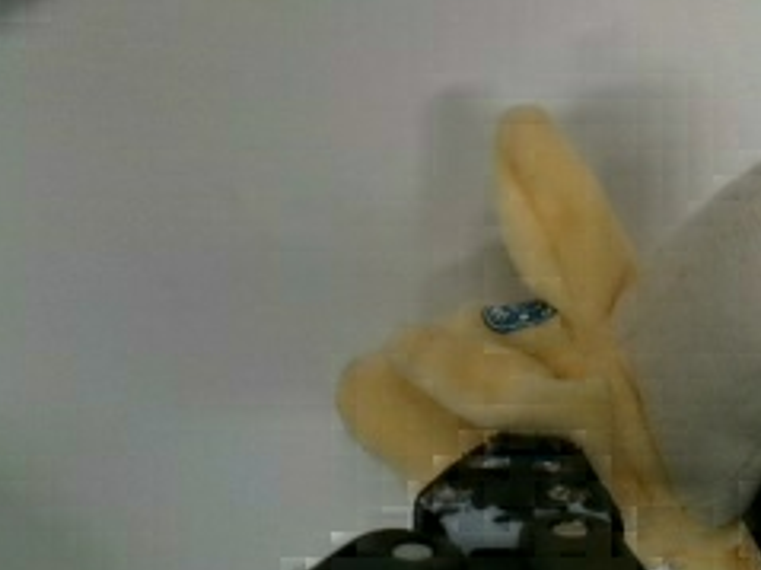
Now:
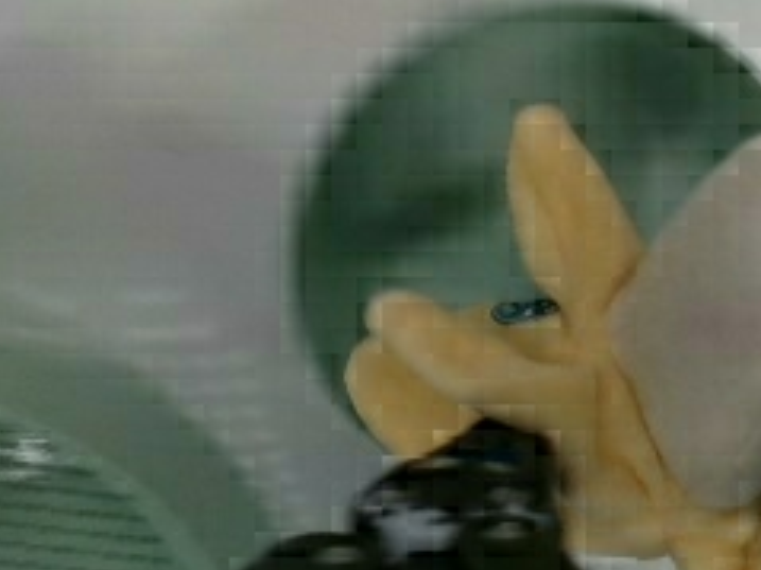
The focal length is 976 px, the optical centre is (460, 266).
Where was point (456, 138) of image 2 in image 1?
out of view
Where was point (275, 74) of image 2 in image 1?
out of view
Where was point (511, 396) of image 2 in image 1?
moved
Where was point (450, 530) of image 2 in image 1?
on the gripper
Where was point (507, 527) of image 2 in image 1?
on the gripper
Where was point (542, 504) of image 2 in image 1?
on the gripper
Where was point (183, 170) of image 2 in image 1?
out of view
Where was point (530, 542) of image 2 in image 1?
on the gripper
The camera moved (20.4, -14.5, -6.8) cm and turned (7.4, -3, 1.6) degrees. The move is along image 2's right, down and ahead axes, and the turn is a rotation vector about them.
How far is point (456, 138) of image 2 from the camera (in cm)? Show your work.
Match in image 1: out of view, so can't triangulate
Estimated depth ≈ 28.5 cm
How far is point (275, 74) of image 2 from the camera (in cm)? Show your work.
Match in image 1: out of view, so can't triangulate
Estimated depth ≈ 29.4 cm
